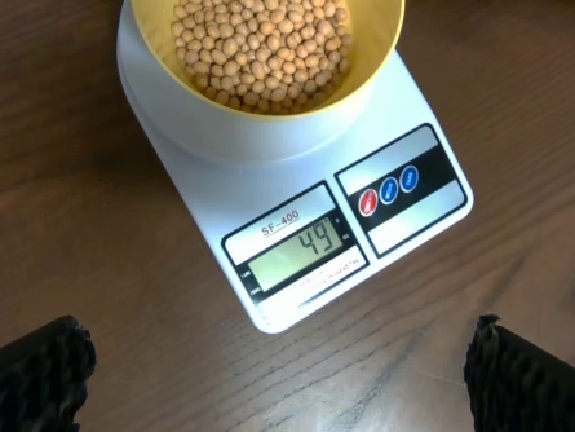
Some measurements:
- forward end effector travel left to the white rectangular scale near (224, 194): 0.136 meters
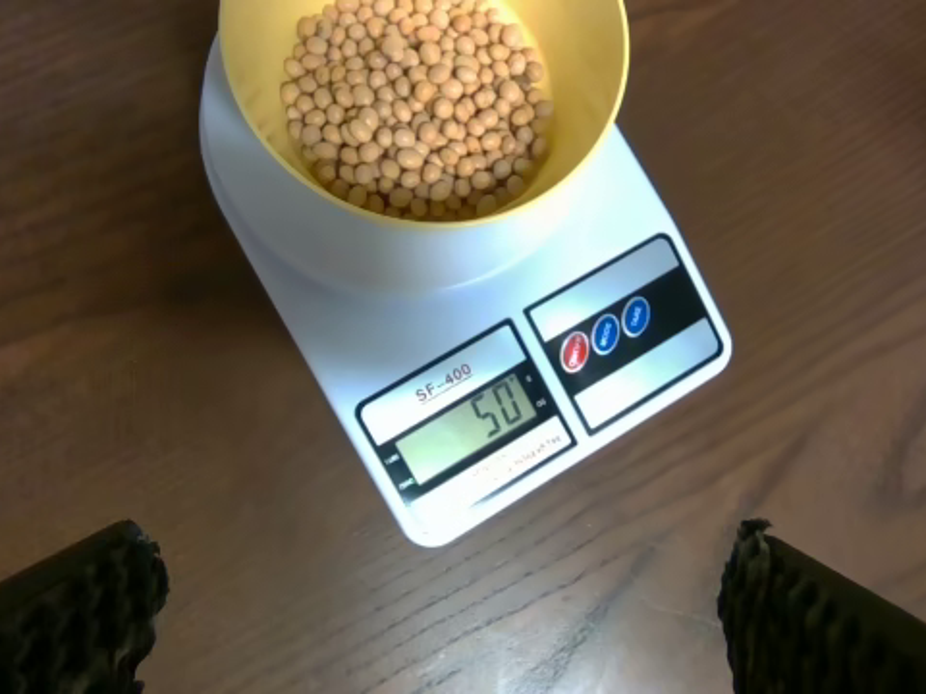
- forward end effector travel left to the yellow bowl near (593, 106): 0.139 meters
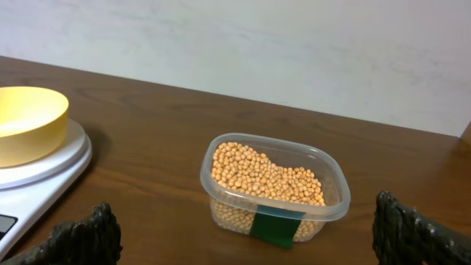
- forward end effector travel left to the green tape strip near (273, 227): 0.131 meters
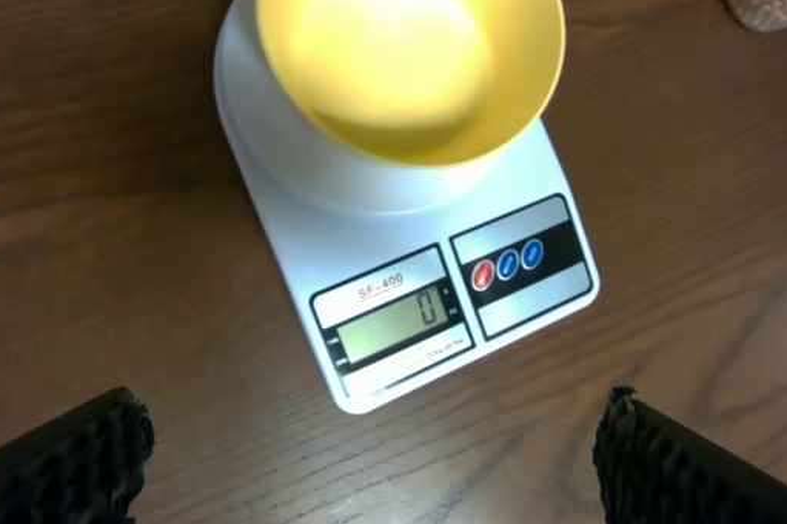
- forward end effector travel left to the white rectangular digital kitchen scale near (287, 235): 0.136 meters
